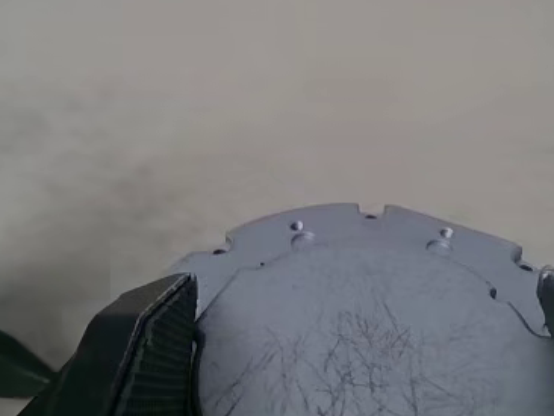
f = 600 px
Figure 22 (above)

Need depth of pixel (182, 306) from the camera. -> About 0.093 m.
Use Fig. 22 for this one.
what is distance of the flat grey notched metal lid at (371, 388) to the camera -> 0.086 m.
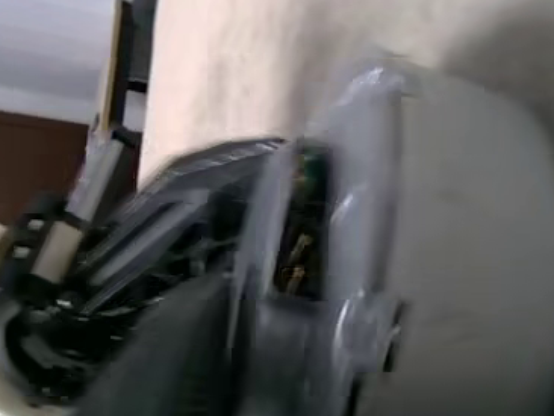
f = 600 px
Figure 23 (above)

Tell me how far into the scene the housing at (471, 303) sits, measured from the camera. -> The camera is 0.066 m from the housing at (471, 303).
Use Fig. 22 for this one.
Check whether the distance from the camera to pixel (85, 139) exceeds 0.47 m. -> No.
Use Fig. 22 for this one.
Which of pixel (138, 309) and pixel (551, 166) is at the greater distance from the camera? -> Pixel (551, 166) lies farther out.
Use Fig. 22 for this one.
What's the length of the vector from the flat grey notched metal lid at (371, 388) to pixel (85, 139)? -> Roughly 0.211 m in a straight line.
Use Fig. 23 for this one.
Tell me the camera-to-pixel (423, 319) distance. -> 0.065 m from the camera.
